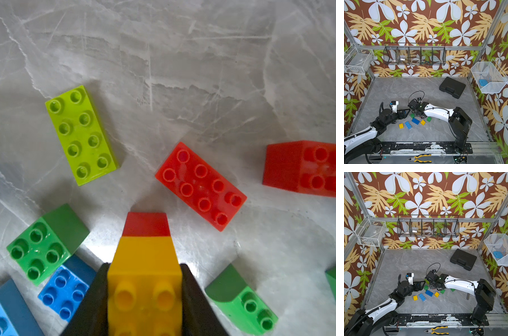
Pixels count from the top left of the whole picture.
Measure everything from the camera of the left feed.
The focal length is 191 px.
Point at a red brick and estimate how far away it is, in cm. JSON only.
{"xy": [146, 225], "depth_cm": 13.6}
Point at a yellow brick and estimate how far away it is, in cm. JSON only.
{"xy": [144, 261], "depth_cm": 9.1}
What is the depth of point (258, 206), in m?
0.160
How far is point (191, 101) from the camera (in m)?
0.158
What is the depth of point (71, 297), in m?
0.142
